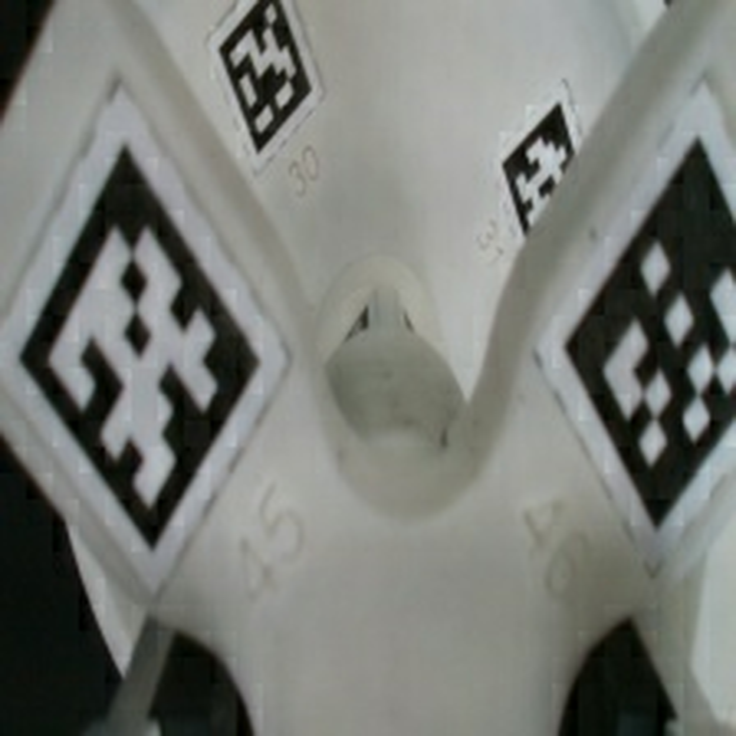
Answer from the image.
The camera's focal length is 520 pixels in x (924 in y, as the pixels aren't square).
What's the length of the vector from the spot at (14,662) to the spot at (412,234) in cm? Digits only. 16.8
Please report the distance between the lens and the spot at (14,662). Measure in cm. Digits only. 18.9
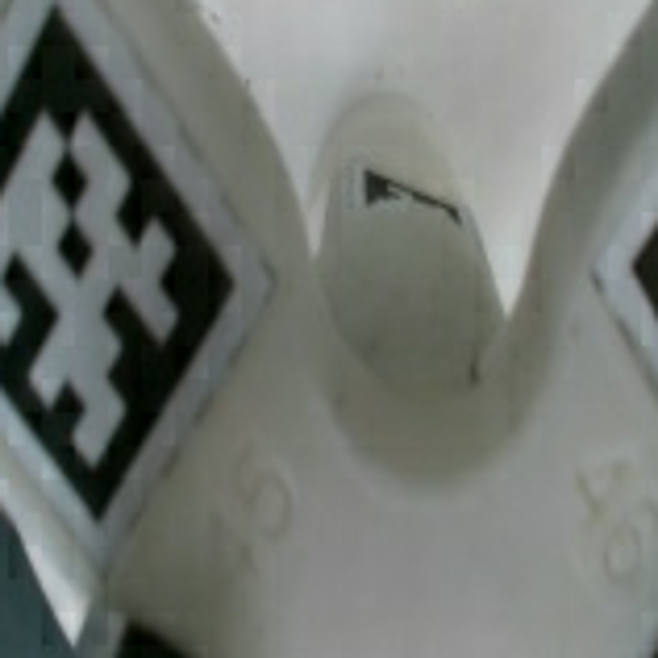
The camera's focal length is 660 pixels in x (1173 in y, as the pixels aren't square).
What's the length of the vector from the spot at (77,435) to the spot at (210,451) in cm? Digits only. 1.2
Please report the distance between the lens and the spot at (176,389). Measure in cm. Digits only. 6.3
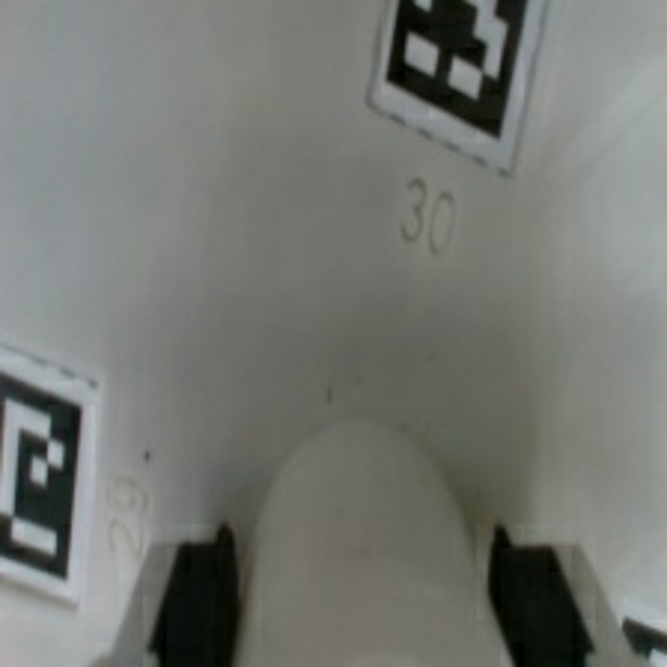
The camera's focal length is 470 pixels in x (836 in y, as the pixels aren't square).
What's the length of the vector from the spot at (138,516) to the spot at (519,81) in cm? Digits only. 8.6
Please report the distance between the lens and the spot at (138,329). Measure in cm. Digits only. 8.8
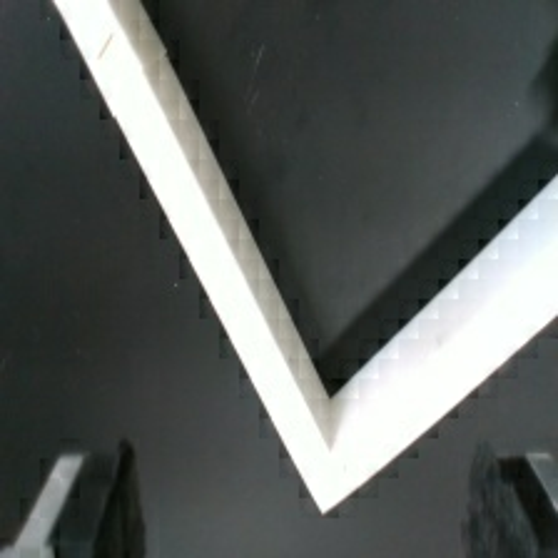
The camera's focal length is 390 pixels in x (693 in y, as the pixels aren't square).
What's the length of the vector from the spot at (135,133) to the spot at (270,41) in cm? Digits only. 7.2
Please report the distance between the lens and the spot at (270,41). Measure in cm. Digits only. 20.2
